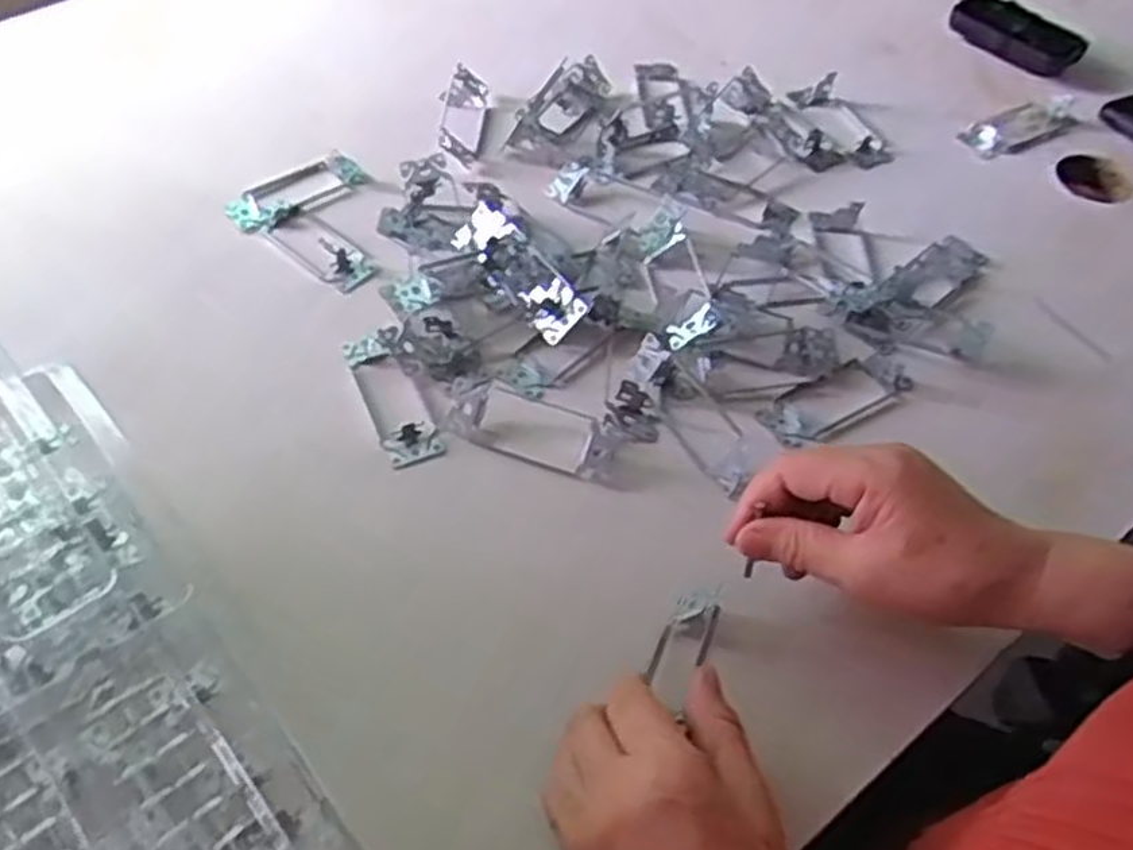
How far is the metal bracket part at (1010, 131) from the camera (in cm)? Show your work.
Edges: (957, 139), (1074, 100)
Physical span ≈ 9.4 cm
Span in pixels = √((1074 − 957)² + (139 − 100)²) = 123 px
Focal length ≈ 960 px
Depth = focal length × physical span ÷ span in pixels = 960 × 9.4 ÷ 123 = 73.4 cm
